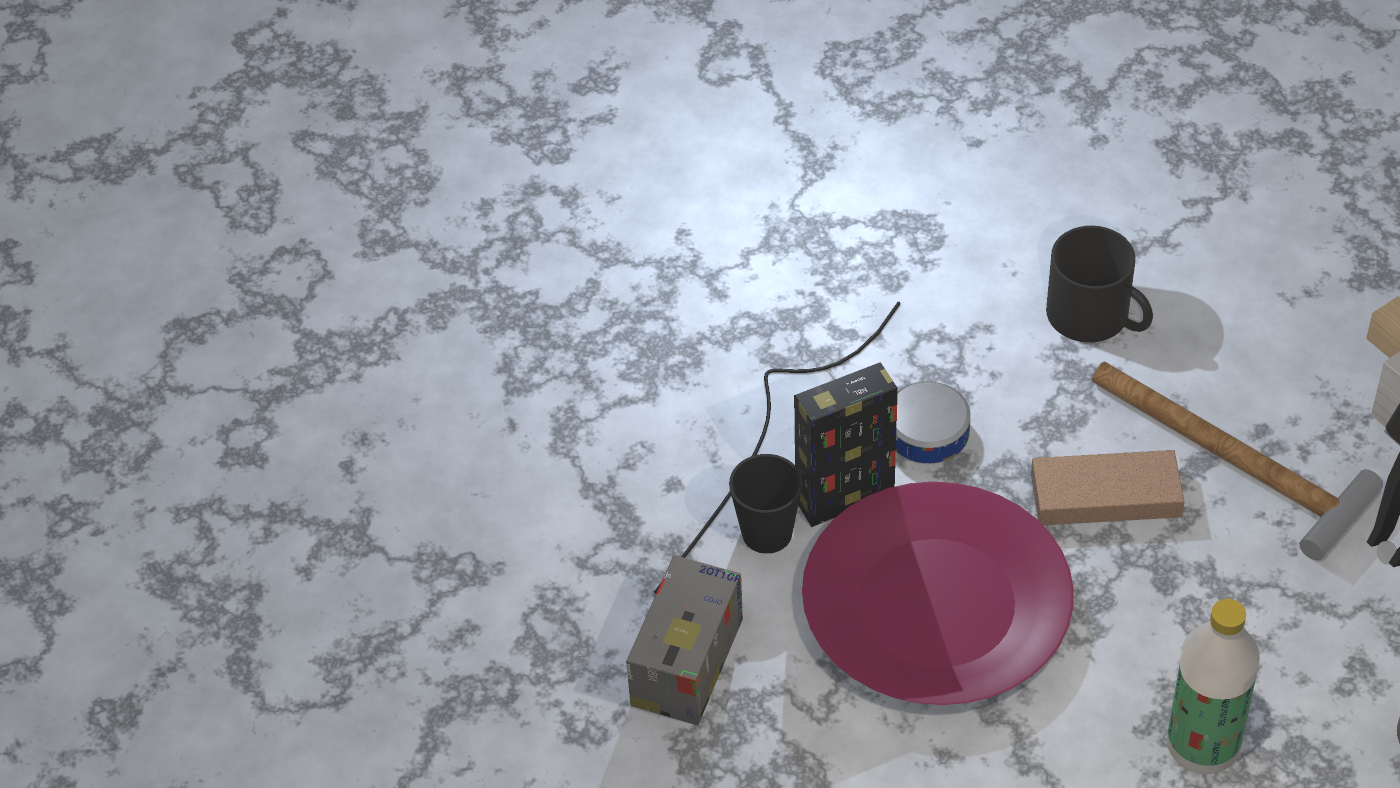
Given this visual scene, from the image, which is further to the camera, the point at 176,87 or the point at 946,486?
the point at 176,87

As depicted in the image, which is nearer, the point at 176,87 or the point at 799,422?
the point at 799,422

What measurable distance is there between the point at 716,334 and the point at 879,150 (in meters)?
0.32

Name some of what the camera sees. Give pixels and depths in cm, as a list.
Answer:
- box (845,441): 275.4 cm

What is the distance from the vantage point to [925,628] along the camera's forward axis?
2.75m

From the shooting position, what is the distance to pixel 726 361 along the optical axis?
2.98 m

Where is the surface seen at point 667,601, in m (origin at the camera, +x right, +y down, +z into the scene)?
(-0.031, 0.196, 2.693)

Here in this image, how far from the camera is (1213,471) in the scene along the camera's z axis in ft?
9.40

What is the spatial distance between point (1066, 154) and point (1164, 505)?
502 millimetres

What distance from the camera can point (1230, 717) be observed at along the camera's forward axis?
2574mm

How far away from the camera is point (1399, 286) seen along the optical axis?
118.42 inches

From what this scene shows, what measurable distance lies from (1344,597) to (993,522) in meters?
0.35

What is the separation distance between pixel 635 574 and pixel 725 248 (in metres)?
0.44

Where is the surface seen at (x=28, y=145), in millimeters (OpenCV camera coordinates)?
(-755, -279, 3206)

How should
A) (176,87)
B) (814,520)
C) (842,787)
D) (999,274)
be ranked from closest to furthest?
(842,787) → (814,520) → (999,274) → (176,87)

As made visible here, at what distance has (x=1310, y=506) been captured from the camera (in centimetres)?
281.5

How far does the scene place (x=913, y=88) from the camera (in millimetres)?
3214

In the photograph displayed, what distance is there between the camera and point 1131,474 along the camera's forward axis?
9.292 feet
